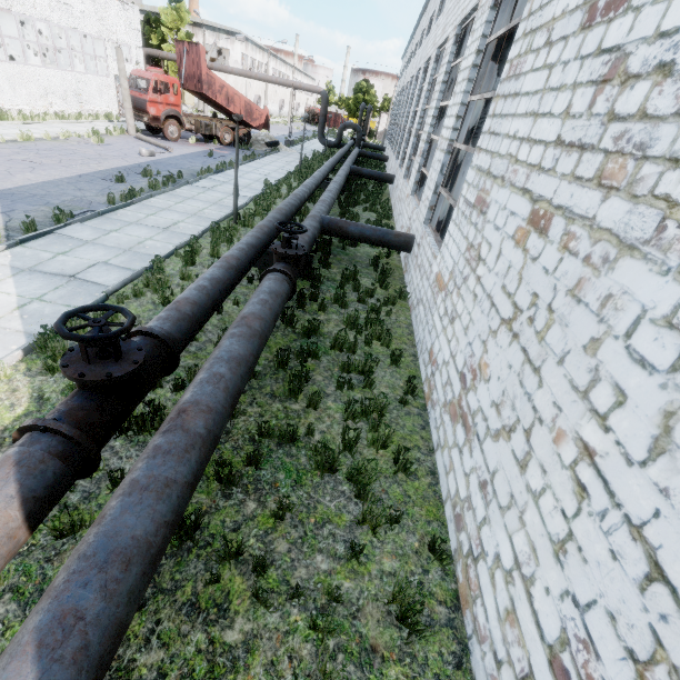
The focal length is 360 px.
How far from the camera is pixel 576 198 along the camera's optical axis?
10.6 ft

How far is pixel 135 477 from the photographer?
2928mm

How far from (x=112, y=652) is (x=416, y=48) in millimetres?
37809

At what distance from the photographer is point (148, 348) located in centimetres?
430

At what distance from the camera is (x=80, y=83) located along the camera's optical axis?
25918mm

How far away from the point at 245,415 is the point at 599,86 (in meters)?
5.55

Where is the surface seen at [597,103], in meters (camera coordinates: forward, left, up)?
(3.21, -2.31, 2.12)

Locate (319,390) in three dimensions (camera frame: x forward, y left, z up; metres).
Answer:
(5.72, 0.33, -0.81)

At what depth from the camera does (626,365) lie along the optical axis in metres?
2.32

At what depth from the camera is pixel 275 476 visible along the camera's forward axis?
4.61 m

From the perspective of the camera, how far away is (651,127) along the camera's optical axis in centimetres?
252

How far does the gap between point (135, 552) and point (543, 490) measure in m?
3.12

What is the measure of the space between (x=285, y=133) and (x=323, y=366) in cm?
4919

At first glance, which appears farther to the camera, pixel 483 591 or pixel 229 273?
pixel 229 273

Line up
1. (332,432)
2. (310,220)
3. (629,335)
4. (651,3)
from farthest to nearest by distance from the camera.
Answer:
(310,220) > (332,432) > (651,3) > (629,335)

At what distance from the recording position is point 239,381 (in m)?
4.28

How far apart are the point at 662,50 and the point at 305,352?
216 inches

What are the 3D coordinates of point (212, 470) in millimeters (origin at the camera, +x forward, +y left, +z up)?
(4232, 1518, -1559)

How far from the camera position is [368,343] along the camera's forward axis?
7582 mm

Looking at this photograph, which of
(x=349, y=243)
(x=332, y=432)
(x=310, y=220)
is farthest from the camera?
(x=349, y=243)

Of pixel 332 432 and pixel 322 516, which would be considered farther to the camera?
pixel 332 432

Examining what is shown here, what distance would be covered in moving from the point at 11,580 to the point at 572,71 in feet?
24.2

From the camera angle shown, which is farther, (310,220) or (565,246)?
(310,220)
